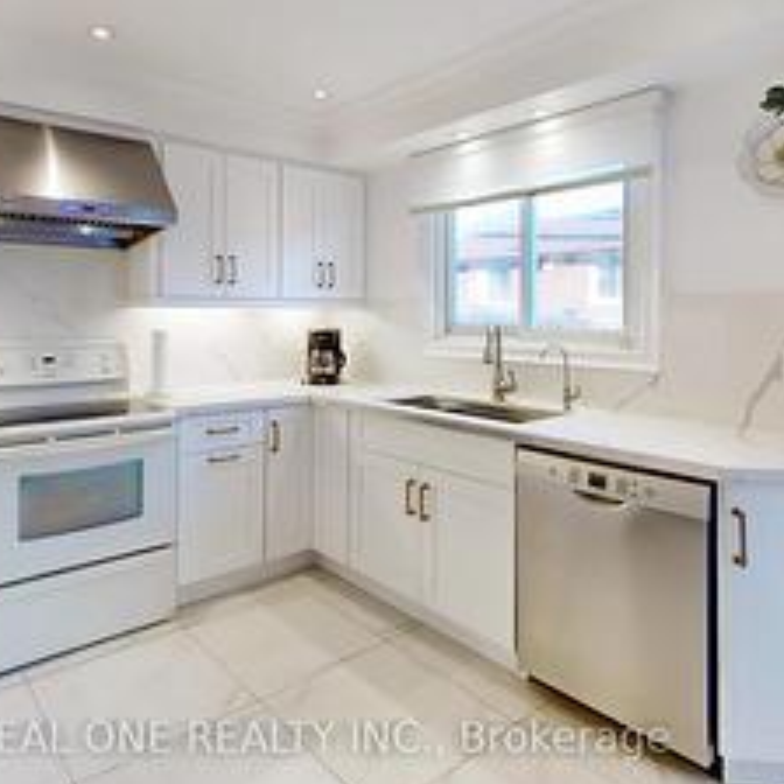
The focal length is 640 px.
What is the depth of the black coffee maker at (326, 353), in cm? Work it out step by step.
Edge pixels: (326, 327), (326, 385)
Physical size ≈ 33.5 cm
Size in the image = 385 - 327 = 58 px
Distance = focal length × physical size / size in the image = 640 × 33.5 / 58 = 369.7 cm
